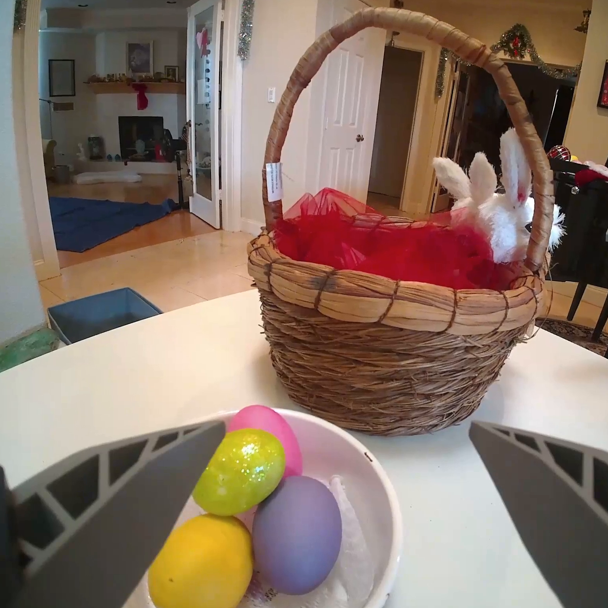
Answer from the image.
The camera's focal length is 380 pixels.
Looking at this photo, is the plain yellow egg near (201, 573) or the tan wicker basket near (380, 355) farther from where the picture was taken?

The tan wicker basket is the more distant one.

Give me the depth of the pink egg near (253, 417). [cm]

Approximately 20.4 cm.

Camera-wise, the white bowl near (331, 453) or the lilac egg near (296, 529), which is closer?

It's the lilac egg.

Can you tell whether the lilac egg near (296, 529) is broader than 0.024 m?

Yes.

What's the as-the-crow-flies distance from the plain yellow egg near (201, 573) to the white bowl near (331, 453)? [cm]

Straight line: 9.9 cm.

